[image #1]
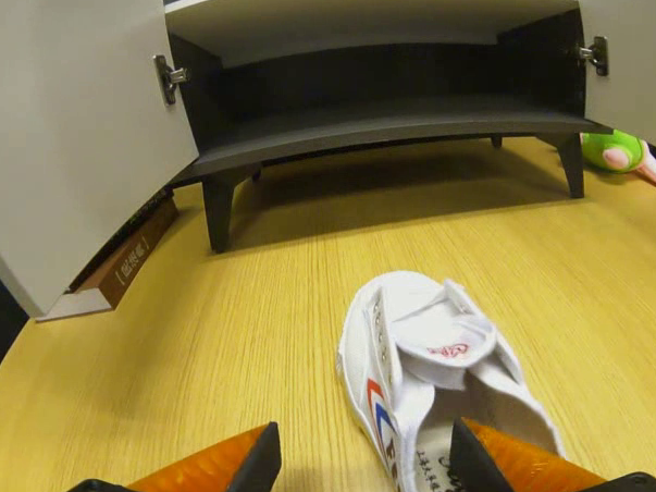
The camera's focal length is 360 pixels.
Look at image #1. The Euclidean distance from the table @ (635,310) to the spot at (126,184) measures 39.9 centimeters.
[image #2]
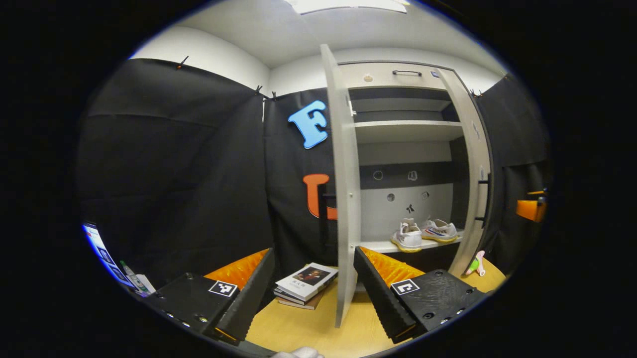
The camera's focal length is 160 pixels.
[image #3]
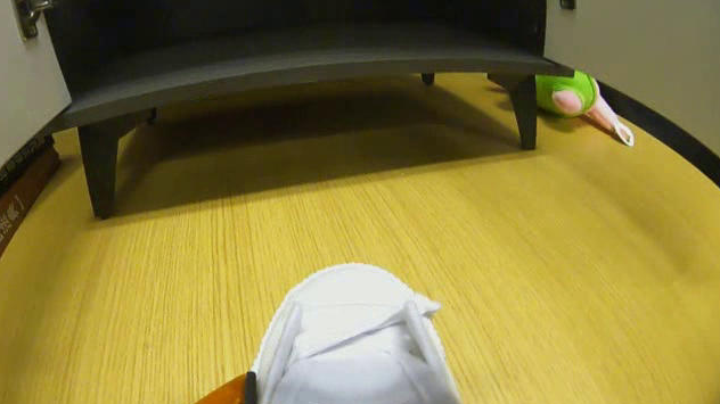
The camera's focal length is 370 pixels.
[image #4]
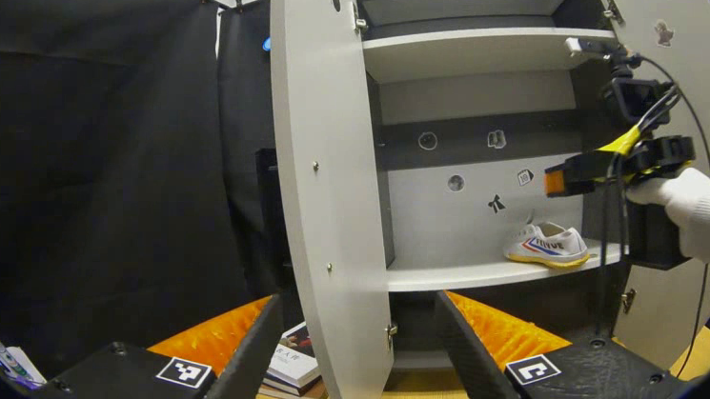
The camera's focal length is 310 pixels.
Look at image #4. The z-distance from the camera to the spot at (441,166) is 68.0 centimeters.
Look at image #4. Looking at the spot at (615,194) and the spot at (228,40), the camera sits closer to the spot at (615,194).
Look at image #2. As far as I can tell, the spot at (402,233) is 39.9 centimeters from the camera.
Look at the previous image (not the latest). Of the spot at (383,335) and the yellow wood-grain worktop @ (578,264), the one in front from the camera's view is the spot at (383,335).
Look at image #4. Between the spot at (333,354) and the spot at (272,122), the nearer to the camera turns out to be the spot at (333,354).
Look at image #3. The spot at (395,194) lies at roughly 30.3 centimeters from the camera.
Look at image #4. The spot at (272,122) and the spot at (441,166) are 61.7 centimeters apart.
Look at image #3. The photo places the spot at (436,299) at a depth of 21.0 centimeters.
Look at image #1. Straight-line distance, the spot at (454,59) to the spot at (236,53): 35.5 centimeters.
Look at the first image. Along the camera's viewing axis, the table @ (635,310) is 18.9 centimeters out.
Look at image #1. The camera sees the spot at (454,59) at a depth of 48.8 centimeters.
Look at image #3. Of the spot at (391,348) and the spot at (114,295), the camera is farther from the spot at (114,295).
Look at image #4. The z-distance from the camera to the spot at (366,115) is 40.3 centimeters.
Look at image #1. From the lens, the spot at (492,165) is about 47.3 centimeters away.
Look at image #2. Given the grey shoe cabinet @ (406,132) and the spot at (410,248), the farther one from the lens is the grey shoe cabinet @ (406,132).
